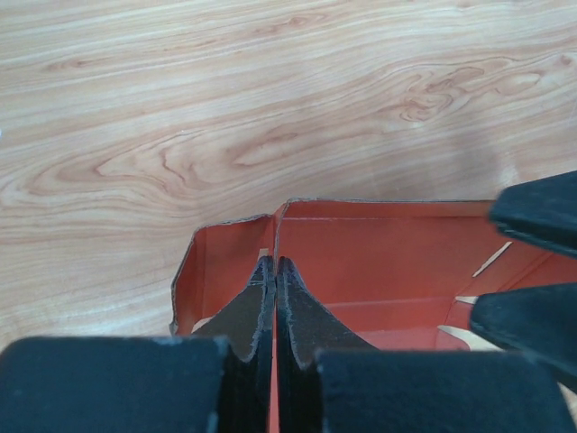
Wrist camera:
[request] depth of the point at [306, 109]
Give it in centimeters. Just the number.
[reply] 26.6
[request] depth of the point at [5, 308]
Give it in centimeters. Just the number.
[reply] 21.3
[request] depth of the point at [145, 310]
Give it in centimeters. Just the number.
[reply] 22.9
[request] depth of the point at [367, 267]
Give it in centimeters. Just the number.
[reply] 19.0
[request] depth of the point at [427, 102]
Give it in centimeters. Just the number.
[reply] 28.8
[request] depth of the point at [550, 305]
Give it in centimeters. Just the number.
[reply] 12.8
